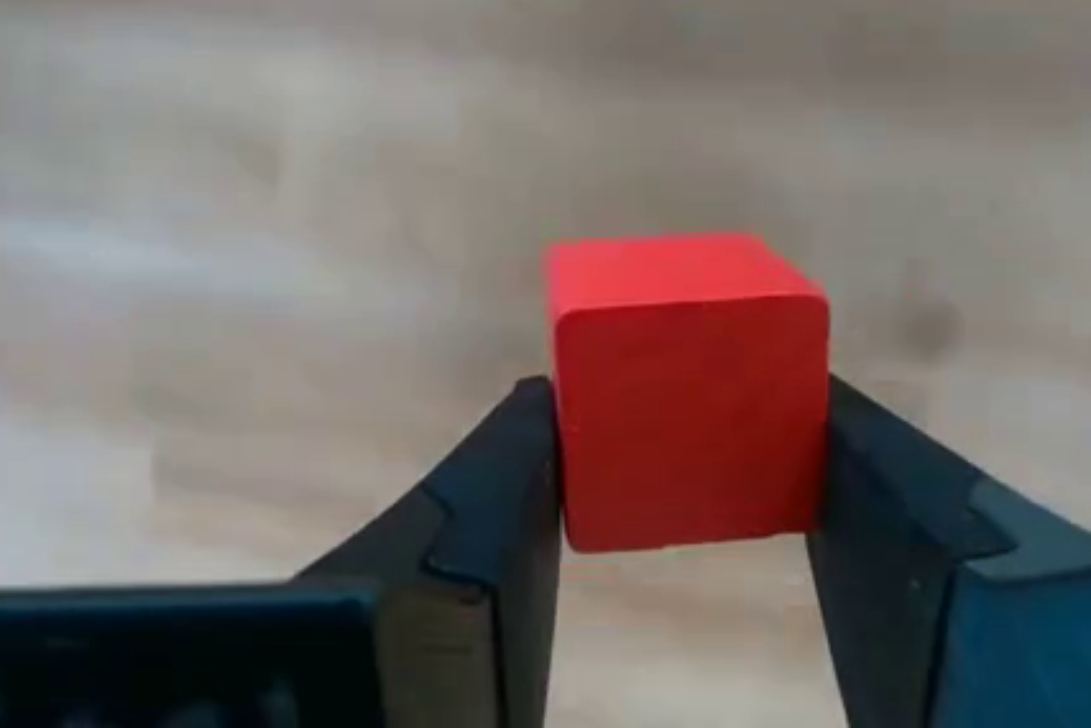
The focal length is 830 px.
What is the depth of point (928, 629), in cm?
6.6
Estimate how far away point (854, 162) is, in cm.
17.9
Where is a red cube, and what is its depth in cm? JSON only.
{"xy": [691, 318], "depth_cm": 8.4}
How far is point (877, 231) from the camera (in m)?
0.18
